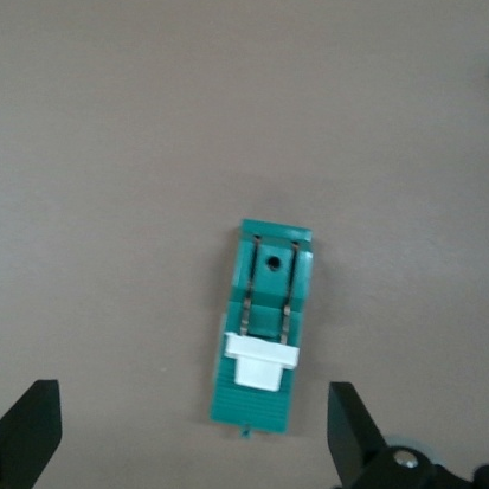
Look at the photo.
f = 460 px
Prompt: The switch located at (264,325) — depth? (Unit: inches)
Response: about 10.2 inches

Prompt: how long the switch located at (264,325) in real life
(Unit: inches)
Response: about 4.8 inches

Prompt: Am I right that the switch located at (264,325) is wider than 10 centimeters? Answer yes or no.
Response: no

